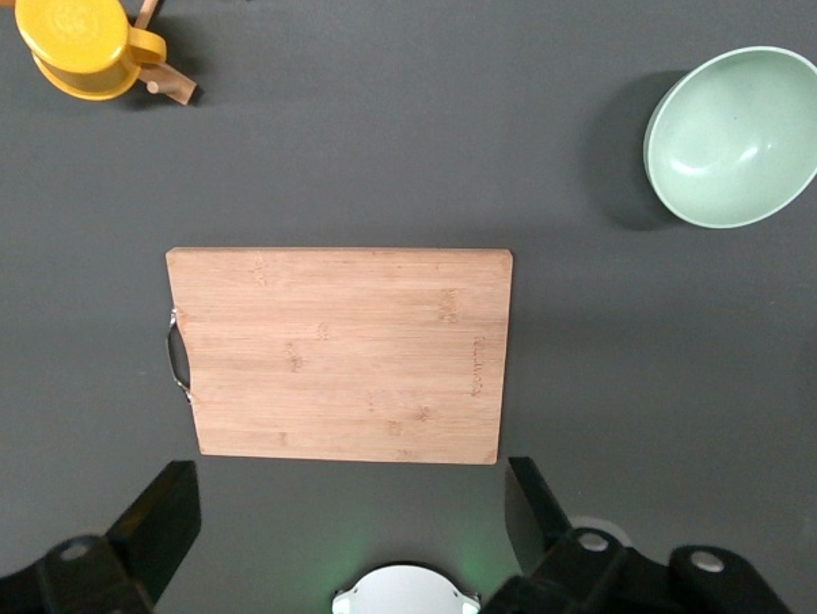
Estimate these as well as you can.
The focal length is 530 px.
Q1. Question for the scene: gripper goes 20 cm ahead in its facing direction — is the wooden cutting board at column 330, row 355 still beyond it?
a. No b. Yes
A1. b. Yes

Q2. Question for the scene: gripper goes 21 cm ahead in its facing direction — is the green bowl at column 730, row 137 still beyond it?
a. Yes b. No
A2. a. Yes

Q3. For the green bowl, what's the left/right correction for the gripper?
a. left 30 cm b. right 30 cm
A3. b. right 30 cm

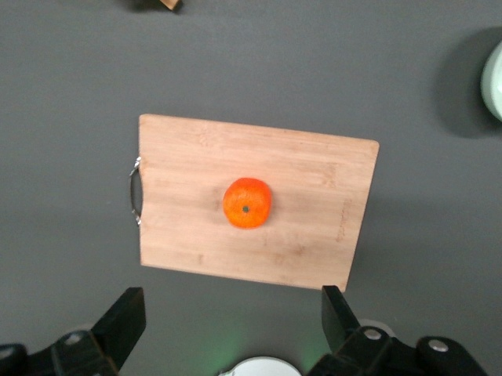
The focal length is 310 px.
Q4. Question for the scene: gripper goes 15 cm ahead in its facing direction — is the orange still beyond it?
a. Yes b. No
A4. a. Yes

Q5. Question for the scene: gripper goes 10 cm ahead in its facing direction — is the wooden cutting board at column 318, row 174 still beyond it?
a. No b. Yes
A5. b. Yes

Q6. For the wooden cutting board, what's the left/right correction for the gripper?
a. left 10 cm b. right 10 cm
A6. b. right 10 cm

